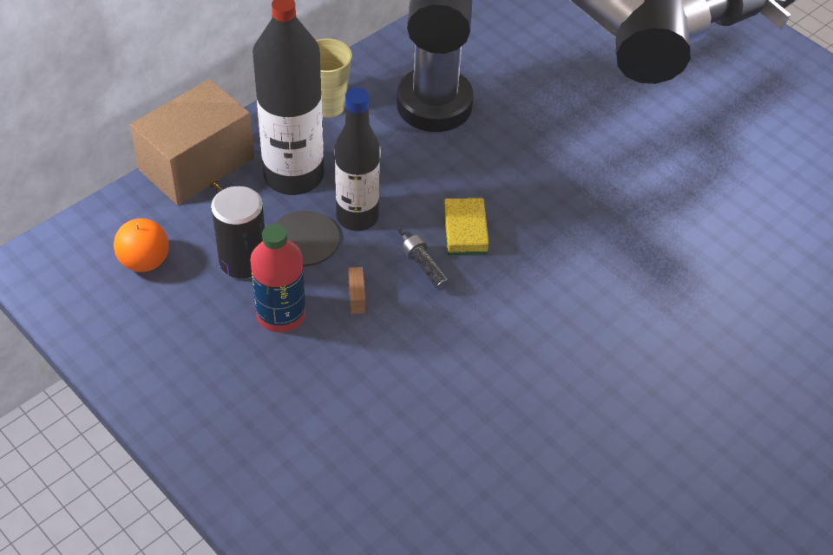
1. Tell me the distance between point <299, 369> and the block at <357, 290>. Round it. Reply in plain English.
The Euclidean distance from point <299, 369> to the block at <357, 290> measures 13cm.
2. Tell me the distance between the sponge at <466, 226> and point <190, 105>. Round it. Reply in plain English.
The Euclidean distance from the sponge at <466, 226> to point <190, 105> measures 43cm.
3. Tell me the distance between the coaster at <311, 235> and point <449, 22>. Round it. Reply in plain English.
The Euclidean distance from the coaster at <311, 235> to point <449, 22> measures 35cm.
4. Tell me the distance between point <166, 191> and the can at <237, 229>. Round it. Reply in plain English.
The Euclidean distance from point <166, 191> to the can at <237, 229> measures 22cm.
